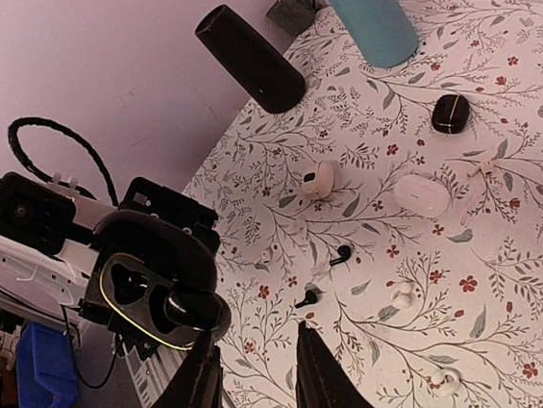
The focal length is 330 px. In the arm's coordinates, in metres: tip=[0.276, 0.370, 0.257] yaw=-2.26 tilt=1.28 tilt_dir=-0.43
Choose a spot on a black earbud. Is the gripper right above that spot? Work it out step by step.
Black earbud: pixel (344, 251)
Going straight down, the gripper lands at: (429, 371)
Offset right in the picture ≈ -0.062 m
Offset up in the picture ≈ 0.152 m
Picture right, in the arm's axes = (cos(yaw), sin(yaw)) = (cos(-2.26), sin(-2.26)) = (-0.636, -0.772)
Picture up, in the arm's axes = (-sin(yaw), cos(yaw)) = (0.772, -0.636)
Move = offset right × picture right + offset up × picture up = -0.062 × (-0.636, -0.772) + 0.152 × (0.772, -0.636) = (0.157, -0.049) m
Target = tip + move = (0.276, 0.370) + (0.157, -0.049) = (0.433, 0.321) m
Distance to move = √(0.157² + (-0.049)²) = 0.164 m
Lined up (within 0.02 m)? 0.164 ≥ 0.02, so no
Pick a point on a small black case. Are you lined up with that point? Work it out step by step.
Small black case: pixel (451, 112)
Going straight down, the gripper lands at: (429, 371)
Offset right in the picture ≈ 0.119 m
Offset up in the picture ≈ 0.251 m
Picture right, in the arm's axes = (cos(yaw), sin(yaw)) = (cos(-2.26), sin(-2.26)) = (-0.636, -0.772)
Picture up, in the arm's axes = (-sin(yaw), cos(yaw)) = (0.772, -0.636)
Move = offset right × picture right + offset up × picture up = 0.119 × (-0.636, -0.772) + 0.251 × (0.772, -0.636) = (0.118, -0.252) m
Target = tip + move = (0.276, 0.370) + (0.118, -0.252) = (0.394, 0.118) m
Distance to move = √(0.118² + (-0.252)²) = 0.278 m
Lined up (within 0.02 m)? 0.278 ≥ 0.02, so no
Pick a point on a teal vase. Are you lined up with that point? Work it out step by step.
Teal vase: pixel (374, 18)
Going straight down, the gripper lands at: (429, 371)
Offset right in the picture ≈ 0.102 m (as if seen from straight overhead; perspective puts the point's pixel left of the landing spot)
Offset up in the picture ≈ 0.404 m
Picture right, in the arm's axes = (cos(yaw), sin(yaw)) = (cos(-2.26), sin(-2.26)) = (-0.636, -0.772)
Picture up, in the arm's axes = (-sin(yaw), cos(yaw)) = (0.772, -0.636)
Move = offset right × picture right + offset up × picture up = 0.102 × (-0.636, -0.772) + 0.404 × (0.772, -0.636) = (0.247, -0.336) m
Target = tip + move = (0.276, 0.370) + (0.247, -0.336) = (0.523, 0.034) m
Distance to move = √(0.247² + (-0.336)²) = 0.417 m
Lined up (within 0.02 m)? 0.417 ≥ 0.02, so no
